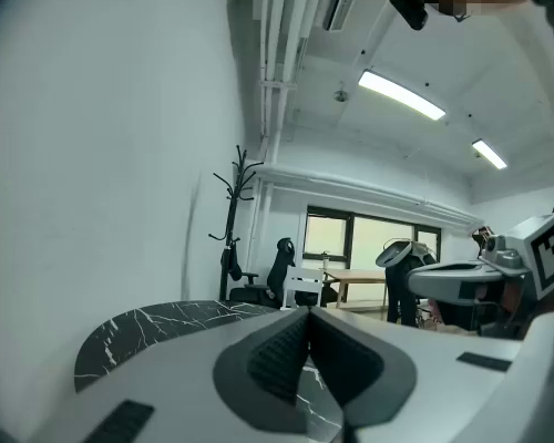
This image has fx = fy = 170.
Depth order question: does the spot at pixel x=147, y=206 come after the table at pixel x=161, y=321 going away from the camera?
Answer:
yes
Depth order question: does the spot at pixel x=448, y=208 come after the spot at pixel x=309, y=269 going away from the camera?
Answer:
yes
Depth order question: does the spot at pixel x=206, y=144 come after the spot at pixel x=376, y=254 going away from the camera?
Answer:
no
